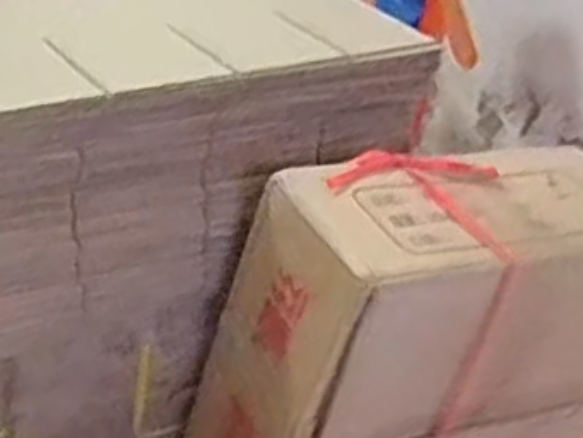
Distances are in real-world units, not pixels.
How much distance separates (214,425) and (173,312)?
0.090 metres

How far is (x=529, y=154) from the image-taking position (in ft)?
2.473

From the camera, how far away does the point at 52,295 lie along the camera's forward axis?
625 mm

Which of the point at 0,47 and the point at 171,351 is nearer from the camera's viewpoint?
the point at 0,47

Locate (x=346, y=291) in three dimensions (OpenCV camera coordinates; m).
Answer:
(0.029, 0.042, 0.575)

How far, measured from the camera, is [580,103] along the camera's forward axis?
1.335 m

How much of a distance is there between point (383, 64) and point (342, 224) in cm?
14.9

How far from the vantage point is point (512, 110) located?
1.409 m

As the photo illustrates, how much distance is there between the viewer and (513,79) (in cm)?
139.3

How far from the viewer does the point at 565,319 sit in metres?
0.684

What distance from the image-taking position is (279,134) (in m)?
0.685

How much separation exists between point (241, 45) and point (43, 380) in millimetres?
276

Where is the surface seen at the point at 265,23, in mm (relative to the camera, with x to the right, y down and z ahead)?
(-21, -143, 733)

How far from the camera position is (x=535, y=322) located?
0.671 meters

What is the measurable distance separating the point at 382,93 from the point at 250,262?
156 mm

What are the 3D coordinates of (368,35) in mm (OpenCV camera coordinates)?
(53, -134, 748)

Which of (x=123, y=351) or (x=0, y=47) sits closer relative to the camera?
(x=0, y=47)

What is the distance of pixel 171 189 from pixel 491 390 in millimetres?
254

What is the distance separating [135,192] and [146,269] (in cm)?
6.3

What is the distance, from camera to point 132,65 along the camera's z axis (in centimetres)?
62.0
